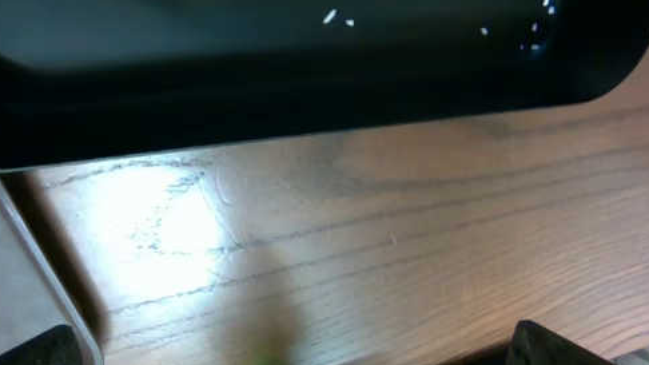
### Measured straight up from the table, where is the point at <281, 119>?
Its height is 2.4 cm.

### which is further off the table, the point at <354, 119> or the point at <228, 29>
The point at <354, 119> is higher.

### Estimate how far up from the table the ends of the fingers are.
The drop is 12.7 cm.

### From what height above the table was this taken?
It's 19.2 cm up.

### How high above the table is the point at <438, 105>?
It's 2.7 cm up.

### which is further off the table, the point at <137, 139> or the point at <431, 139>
The point at <137, 139> is higher.

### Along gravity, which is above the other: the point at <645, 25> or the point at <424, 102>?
The point at <645, 25> is higher.

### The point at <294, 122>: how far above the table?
It's 2.8 cm up.

